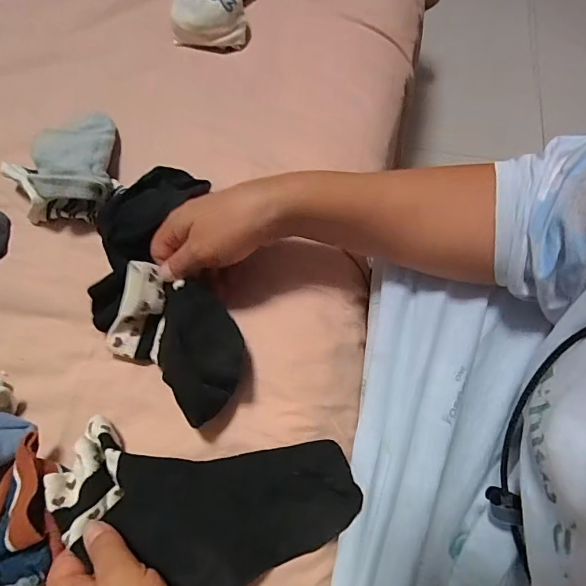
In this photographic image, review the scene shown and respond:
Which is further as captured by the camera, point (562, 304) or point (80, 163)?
point (80, 163)

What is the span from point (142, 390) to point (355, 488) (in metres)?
0.184

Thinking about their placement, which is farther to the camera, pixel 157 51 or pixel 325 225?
pixel 157 51

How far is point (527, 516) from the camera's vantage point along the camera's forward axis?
11.72 inches

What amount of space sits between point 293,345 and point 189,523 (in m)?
0.155

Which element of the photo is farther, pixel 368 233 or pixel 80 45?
pixel 80 45

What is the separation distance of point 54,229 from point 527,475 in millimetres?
446

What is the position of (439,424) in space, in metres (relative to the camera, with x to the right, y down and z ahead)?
(0.118, 0.106, 0.340)

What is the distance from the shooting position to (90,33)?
0.506m

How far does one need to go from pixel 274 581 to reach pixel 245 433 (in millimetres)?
104

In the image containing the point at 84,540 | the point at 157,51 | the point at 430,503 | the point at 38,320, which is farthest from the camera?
the point at 157,51

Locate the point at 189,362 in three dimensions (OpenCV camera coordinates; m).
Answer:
(-0.073, 0.050, 0.299)

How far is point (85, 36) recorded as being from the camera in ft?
1.661

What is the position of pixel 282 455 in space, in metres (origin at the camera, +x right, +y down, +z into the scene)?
(-0.008, 0.122, 0.313)

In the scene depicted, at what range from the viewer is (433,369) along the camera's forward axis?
355mm

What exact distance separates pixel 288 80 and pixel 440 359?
33.5 centimetres

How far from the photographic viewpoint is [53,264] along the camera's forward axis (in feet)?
1.259

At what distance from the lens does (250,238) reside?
31.8 centimetres

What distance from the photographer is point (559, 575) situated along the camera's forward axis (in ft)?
0.816

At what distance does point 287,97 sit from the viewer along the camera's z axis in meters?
0.469

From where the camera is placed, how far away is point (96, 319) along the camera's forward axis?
35.1 centimetres

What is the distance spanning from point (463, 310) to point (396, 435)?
0.122 metres

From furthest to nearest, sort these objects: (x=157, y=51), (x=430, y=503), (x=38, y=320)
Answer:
(x=157, y=51), (x=38, y=320), (x=430, y=503)
